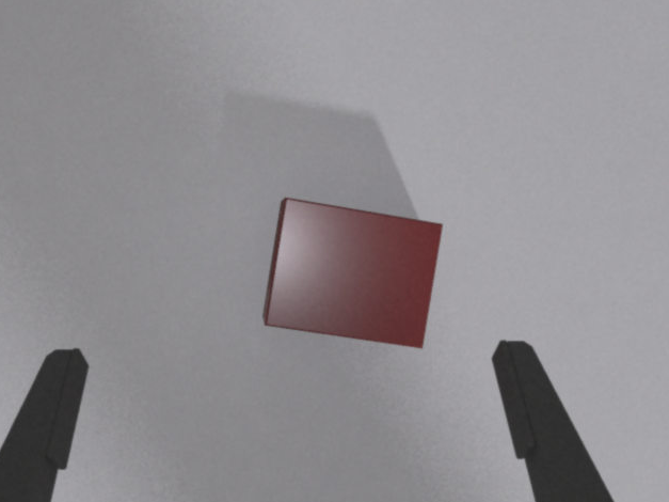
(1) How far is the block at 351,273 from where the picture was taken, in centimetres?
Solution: Around 18.2 centimetres.
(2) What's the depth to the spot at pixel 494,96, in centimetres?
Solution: Around 21.1 centimetres.
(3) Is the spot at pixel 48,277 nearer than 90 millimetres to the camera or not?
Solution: No.
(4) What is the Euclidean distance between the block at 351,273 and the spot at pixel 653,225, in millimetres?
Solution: Around 117 millimetres.
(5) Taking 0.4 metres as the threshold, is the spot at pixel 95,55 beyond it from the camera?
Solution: No.
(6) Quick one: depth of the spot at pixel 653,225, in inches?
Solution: Around 8.7 inches.
